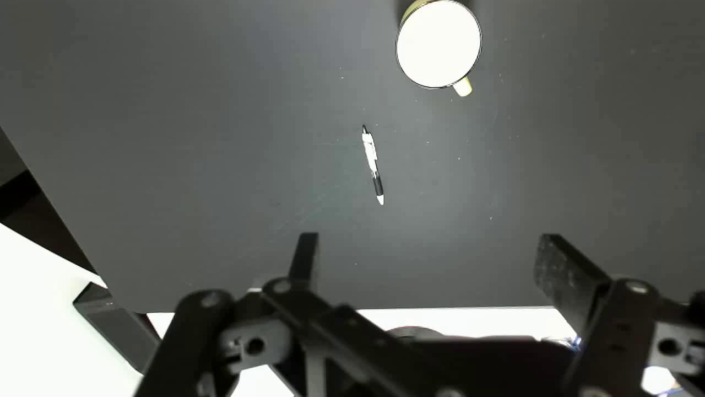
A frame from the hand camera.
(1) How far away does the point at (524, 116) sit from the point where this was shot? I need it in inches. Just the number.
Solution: 22.7
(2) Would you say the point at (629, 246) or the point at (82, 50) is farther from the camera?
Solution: point at (629, 246)
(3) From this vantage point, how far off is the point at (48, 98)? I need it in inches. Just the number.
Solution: 24.7
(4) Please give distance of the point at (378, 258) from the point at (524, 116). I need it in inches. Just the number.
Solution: 13.8
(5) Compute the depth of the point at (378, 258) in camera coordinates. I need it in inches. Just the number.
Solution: 29.8
